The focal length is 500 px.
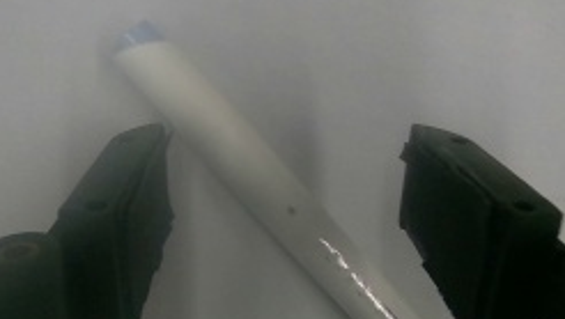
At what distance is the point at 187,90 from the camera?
0.105m

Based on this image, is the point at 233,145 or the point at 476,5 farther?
the point at 476,5

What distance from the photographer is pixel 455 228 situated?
85 mm

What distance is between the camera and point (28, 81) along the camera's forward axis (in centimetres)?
10.6

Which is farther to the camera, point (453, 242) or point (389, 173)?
point (389, 173)

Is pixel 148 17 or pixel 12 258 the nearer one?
pixel 12 258

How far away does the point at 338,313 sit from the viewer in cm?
13.1

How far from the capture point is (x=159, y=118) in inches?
4.53

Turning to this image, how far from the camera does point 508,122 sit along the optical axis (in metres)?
0.145

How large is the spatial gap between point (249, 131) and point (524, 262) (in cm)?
6.0

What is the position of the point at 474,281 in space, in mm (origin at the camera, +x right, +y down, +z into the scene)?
(29, 19, 80)

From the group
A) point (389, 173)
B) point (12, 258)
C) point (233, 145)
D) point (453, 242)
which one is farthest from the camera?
point (389, 173)

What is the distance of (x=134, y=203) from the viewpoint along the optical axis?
7.4cm

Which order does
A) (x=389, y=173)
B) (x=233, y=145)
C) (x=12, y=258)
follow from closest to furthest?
(x=12, y=258), (x=233, y=145), (x=389, y=173)

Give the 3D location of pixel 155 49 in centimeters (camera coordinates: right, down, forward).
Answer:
(-2.7, -2.3, 10.3)

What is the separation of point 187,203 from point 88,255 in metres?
0.052

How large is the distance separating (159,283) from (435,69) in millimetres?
90

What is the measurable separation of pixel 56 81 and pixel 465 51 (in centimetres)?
10.6

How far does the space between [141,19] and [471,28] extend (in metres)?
0.089

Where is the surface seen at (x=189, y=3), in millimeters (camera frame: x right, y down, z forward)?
(-22, -37, 116)

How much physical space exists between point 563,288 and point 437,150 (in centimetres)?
3.0

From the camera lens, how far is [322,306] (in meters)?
0.129

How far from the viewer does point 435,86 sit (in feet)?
0.450
